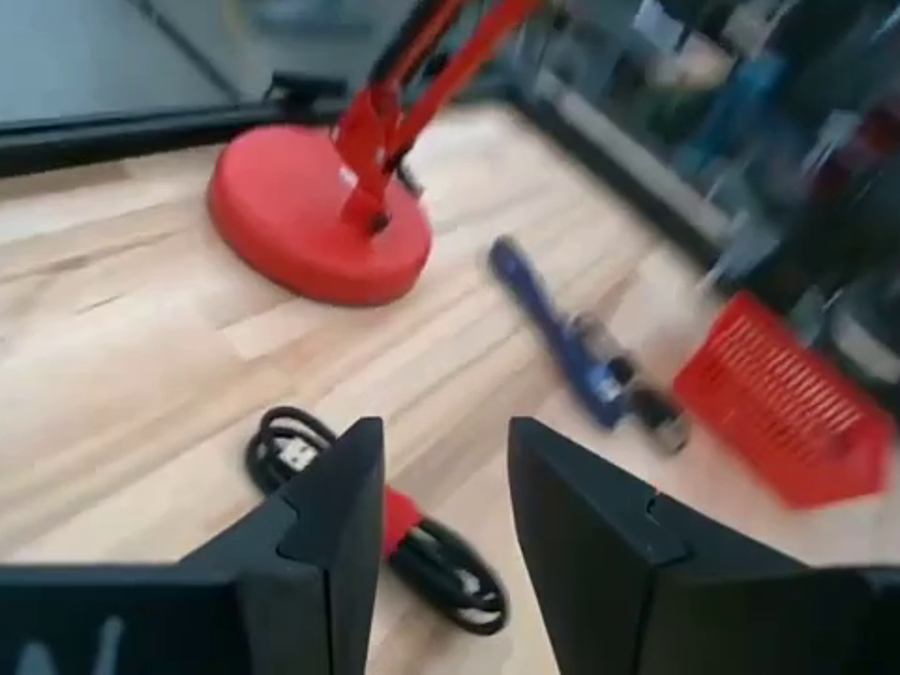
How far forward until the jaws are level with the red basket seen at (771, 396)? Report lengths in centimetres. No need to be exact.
29
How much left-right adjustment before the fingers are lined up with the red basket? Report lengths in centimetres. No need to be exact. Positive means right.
+25
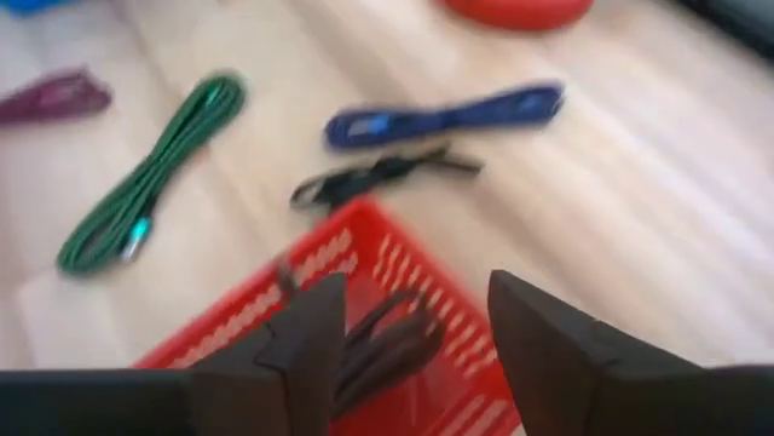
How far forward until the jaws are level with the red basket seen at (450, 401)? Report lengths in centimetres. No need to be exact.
6
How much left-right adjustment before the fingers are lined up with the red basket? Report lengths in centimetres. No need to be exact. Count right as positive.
+2
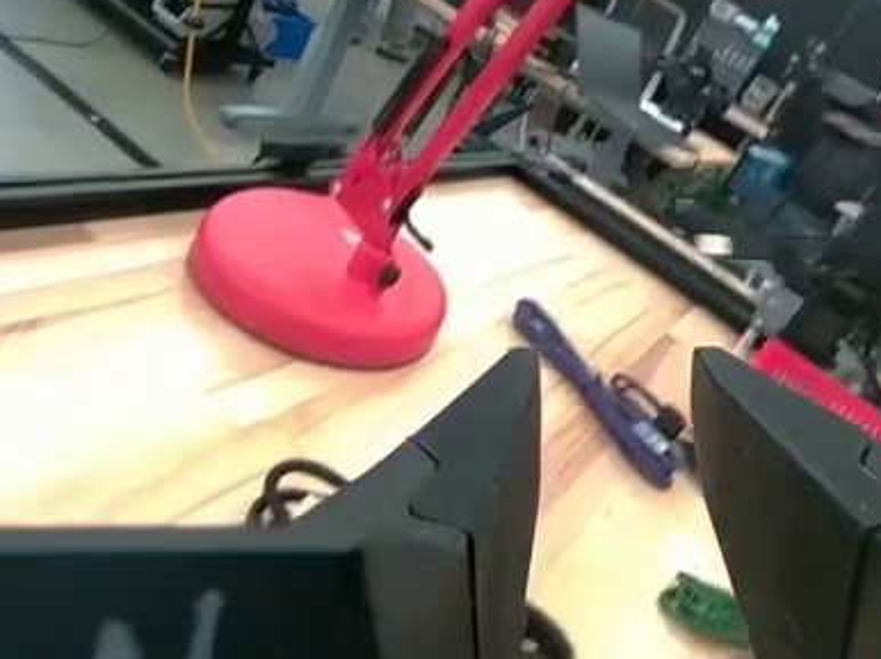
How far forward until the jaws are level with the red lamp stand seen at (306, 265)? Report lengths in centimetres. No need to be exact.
28
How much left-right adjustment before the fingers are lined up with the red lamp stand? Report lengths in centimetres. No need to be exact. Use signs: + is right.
-14
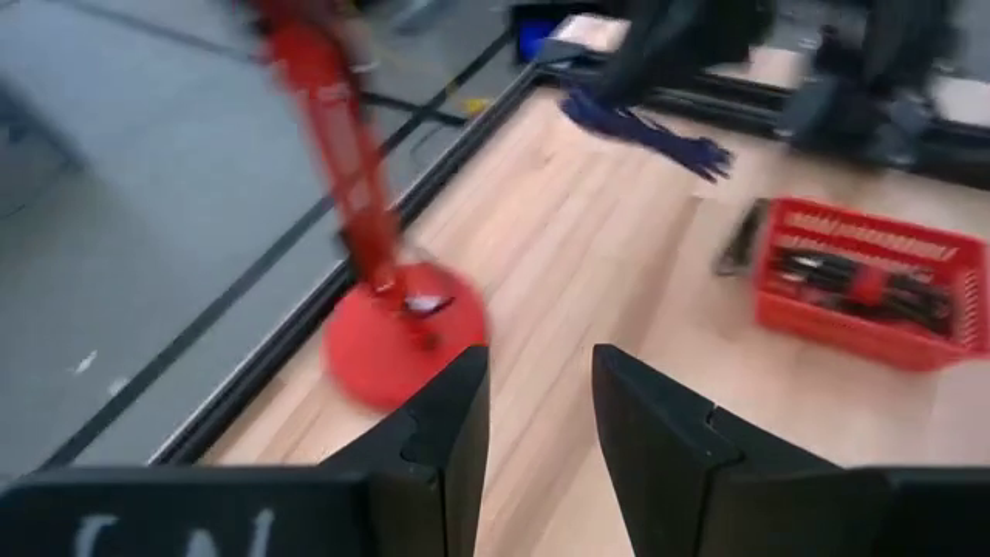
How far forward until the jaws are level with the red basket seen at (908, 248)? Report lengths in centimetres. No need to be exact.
30
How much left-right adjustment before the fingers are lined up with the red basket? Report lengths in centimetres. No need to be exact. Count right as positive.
+33
